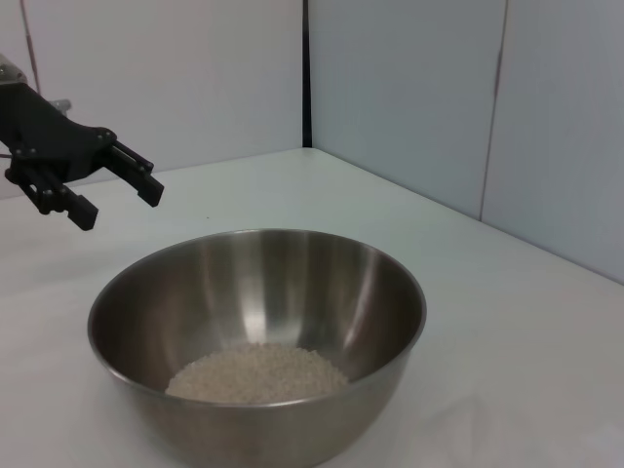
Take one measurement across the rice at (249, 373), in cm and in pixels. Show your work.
True size ≈ 12.4 cm
Endpoints: (174, 377), (338, 370)
Apparent size = √((338 - 174)² + (377 - 370)²) = 164 px
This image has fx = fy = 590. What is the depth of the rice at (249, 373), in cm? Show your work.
Depth = focal length × true size / apparent size = 590 × 12.4 / 164 = 44.6 cm
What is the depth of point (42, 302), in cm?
56.1
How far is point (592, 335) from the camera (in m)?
0.52
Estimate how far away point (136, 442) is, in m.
0.40
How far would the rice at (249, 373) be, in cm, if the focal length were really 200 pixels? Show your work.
Depth = focal length × true size / apparent size = 200 × 12.4 / 164 = 15.1 cm
